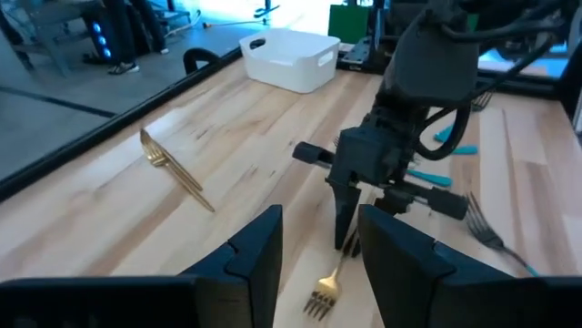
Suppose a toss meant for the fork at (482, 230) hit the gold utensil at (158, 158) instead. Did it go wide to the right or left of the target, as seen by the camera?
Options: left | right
left
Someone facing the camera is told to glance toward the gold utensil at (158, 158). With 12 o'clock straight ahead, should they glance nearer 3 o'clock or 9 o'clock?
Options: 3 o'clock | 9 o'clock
3 o'clock
